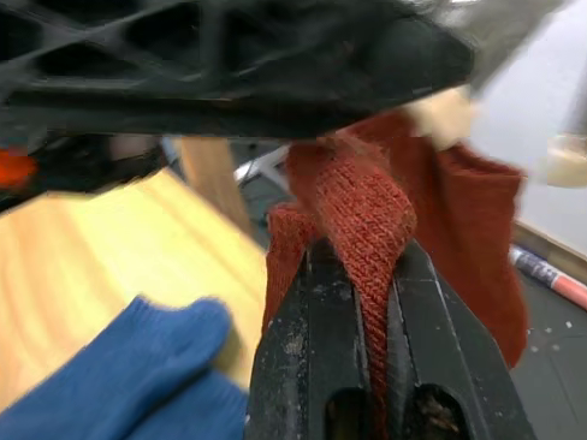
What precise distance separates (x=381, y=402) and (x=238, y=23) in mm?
59

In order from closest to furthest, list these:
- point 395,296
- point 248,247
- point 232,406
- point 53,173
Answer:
point 395,296 → point 53,173 → point 232,406 → point 248,247

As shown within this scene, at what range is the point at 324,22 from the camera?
0.221ft

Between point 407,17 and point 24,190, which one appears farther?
point 24,190

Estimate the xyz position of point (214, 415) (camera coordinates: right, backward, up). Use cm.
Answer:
(-4.6, -28.3, -11.5)

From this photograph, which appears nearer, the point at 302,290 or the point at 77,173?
the point at 302,290

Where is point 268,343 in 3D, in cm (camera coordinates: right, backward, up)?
(-0.3, -6.6, -1.7)

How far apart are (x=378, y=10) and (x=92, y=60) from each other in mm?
45

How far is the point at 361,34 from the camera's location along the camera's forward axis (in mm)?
70

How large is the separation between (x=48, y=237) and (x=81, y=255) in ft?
0.190

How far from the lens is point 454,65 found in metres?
0.078

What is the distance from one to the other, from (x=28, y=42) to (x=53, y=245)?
43.4 centimetres

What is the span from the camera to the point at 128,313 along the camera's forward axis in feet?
1.174

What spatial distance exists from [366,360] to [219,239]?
0.361m

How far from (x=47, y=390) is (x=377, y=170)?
324 millimetres

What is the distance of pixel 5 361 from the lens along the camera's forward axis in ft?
1.179

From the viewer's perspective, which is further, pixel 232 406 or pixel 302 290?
pixel 232 406

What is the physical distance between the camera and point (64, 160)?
9.6 centimetres

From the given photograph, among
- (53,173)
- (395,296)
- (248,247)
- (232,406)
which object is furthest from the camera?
(248,247)

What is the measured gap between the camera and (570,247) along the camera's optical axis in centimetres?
101.8

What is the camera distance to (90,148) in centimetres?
9.6

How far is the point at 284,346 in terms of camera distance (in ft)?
0.212

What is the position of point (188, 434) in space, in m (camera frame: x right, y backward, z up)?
(-0.060, -0.278, -0.124)
